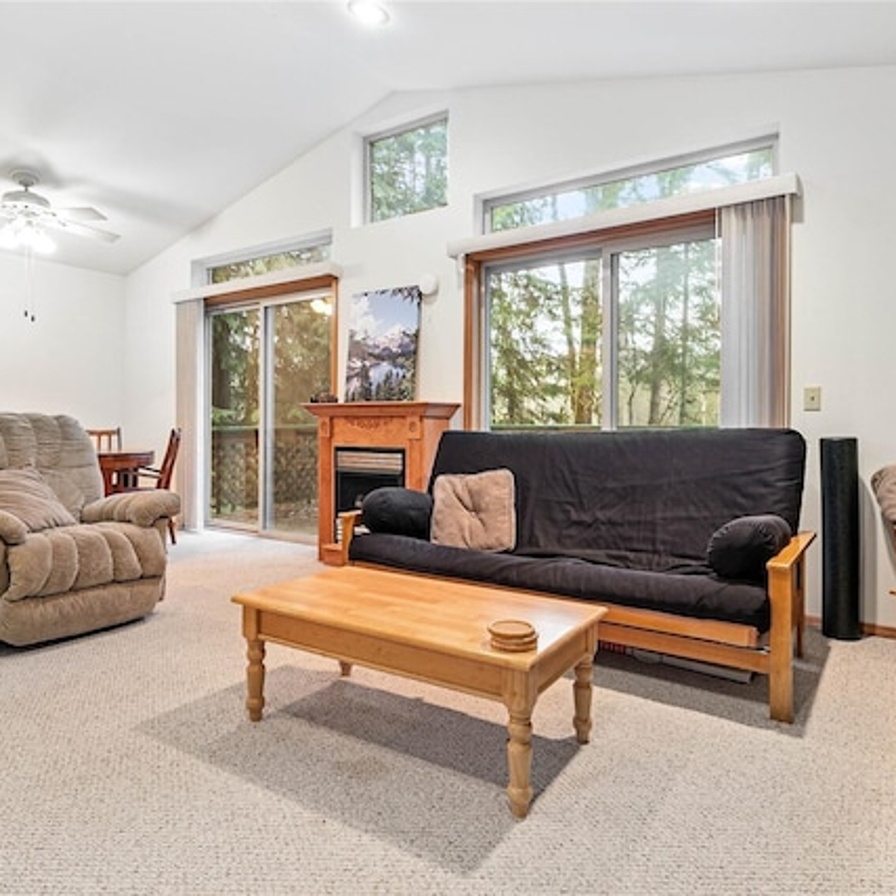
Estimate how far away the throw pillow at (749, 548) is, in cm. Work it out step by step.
Edge pixels: (708, 543), (789, 543)
Actual size ≈ 27.0 cm
Size in pixels = 789 − 708 = 81 px
Focal length ≈ 640 px
Depth = focal length × actual size ÷ size in pixels = 640 × 27.0 ÷ 81 = 213.3 cm
